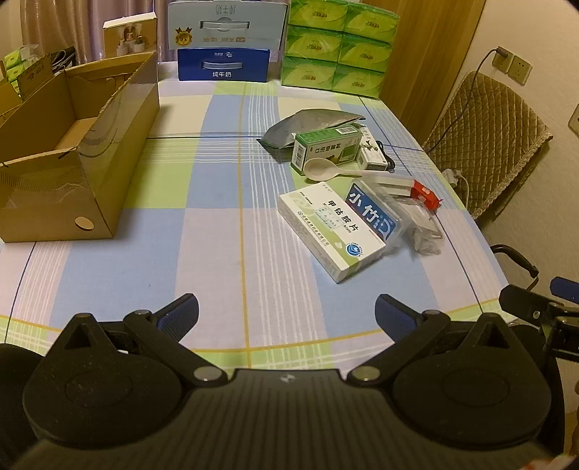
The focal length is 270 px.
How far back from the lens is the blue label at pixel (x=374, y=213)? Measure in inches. Around 11.6 inches.
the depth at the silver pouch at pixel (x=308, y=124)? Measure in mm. Maybe 403 millimeters.
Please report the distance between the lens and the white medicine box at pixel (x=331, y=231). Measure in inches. Roughly 11.4 inches from the viewpoint.
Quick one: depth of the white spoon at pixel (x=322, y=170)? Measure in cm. 38.8 centimeters or so.
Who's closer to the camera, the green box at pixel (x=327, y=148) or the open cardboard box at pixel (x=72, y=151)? It looks like the open cardboard box is nearer.
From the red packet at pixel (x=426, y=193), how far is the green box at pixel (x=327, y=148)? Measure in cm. Just about 16.8 centimeters.
